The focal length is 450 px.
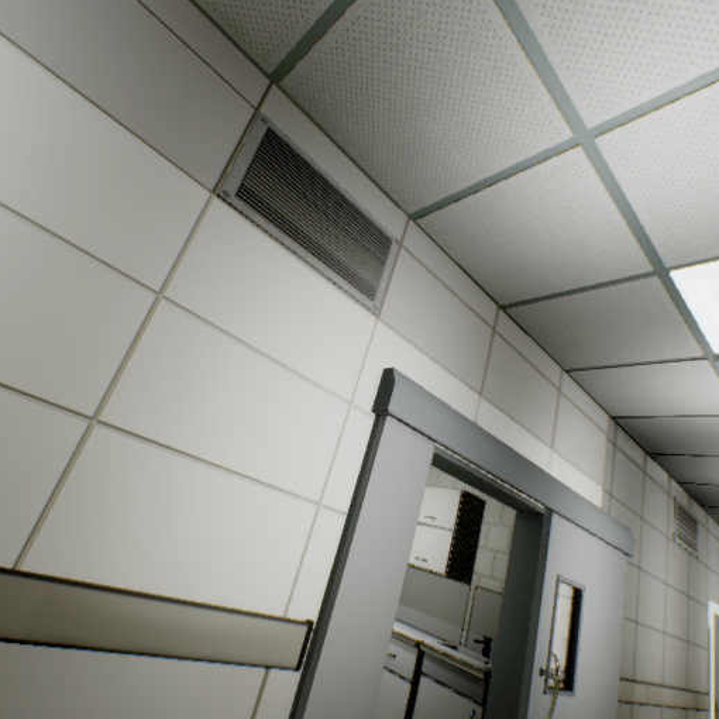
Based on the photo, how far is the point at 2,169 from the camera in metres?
1.41

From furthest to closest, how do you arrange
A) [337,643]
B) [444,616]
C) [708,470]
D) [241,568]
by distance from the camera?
[708,470] → [444,616] → [337,643] → [241,568]

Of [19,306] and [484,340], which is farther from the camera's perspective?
[484,340]

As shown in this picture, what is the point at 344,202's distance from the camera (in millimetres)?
2341

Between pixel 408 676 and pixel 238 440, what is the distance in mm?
3096

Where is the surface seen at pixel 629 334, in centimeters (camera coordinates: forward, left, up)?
(306, -182, 17)

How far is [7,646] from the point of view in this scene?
128 centimetres

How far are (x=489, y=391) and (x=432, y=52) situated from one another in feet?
6.49

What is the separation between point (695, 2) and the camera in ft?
4.72

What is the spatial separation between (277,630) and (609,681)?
3288 mm

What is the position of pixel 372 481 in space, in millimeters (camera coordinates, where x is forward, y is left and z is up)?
(2152, -63, -586)

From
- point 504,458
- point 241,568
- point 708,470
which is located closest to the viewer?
point 241,568

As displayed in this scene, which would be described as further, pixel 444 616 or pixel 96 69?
pixel 444 616

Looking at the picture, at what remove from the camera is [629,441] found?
15.1ft

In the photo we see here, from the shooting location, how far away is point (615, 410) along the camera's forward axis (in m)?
4.15

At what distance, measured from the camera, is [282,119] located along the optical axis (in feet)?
7.06

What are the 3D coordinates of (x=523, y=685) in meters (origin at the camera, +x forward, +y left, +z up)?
(2.85, -1.05, -2.10)

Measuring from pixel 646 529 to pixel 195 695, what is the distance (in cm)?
473

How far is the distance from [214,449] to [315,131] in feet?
5.29

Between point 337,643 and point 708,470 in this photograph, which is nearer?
point 337,643

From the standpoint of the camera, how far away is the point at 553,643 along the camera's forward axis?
3222mm

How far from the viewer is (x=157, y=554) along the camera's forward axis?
157 centimetres

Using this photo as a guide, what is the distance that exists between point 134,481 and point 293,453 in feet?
2.14
